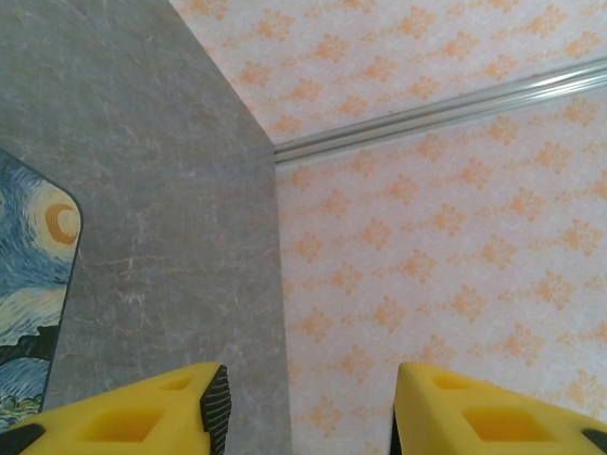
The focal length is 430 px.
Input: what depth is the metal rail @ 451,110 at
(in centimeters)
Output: 75.8 cm
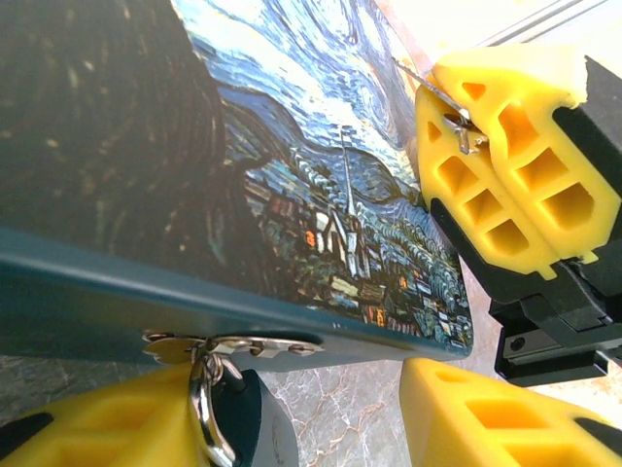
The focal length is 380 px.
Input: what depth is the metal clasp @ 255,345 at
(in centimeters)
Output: 6.7 cm
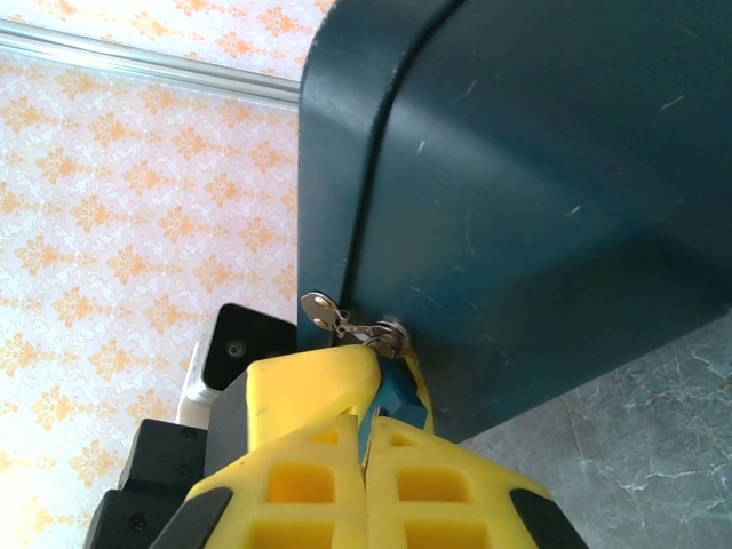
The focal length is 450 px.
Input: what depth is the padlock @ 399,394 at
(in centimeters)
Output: 10.6 cm
